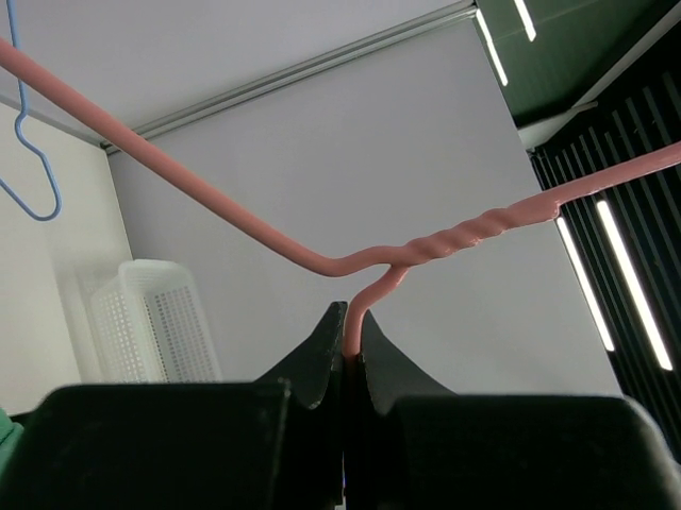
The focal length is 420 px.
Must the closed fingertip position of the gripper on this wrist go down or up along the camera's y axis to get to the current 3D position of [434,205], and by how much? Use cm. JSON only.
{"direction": "up", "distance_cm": 13.2}

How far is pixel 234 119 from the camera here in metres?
1.011

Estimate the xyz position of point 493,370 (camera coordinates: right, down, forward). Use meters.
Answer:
(0.314, 0.245, 0.884)

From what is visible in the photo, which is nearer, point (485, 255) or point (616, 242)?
point (485, 255)

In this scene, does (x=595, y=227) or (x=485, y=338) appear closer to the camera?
(x=485, y=338)

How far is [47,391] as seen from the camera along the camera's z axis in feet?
2.091

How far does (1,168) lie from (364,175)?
0.681 metres

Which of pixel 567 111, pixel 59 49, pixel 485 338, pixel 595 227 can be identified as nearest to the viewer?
pixel 59 49

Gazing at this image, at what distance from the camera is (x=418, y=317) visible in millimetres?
915

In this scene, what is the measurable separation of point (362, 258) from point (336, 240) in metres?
0.842

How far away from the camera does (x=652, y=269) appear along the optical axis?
2528 mm

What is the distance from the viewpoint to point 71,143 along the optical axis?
0.891m

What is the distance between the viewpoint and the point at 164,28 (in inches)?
28.95

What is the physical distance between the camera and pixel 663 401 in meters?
2.762

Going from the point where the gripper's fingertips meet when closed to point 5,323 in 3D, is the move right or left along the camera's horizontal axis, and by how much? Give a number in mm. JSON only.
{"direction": "left", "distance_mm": 508}

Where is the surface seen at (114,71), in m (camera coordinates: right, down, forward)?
(-0.450, -0.358, 0.798)

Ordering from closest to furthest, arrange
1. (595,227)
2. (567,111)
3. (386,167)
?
(386,167) → (567,111) → (595,227)

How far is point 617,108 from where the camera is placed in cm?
229.9

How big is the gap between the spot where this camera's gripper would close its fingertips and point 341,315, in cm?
2.2

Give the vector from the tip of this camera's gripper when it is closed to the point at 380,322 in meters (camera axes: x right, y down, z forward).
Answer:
(0.075, 0.129, 0.776)

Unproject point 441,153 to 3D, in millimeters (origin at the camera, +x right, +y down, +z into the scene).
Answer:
(216, -232, 943)

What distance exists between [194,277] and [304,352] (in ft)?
3.195

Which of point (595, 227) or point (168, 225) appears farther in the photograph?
point (595, 227)

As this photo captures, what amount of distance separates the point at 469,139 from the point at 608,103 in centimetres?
198.6

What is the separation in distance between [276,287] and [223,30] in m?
0.544

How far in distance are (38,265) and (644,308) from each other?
3183mm

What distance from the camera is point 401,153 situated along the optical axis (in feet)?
3.132
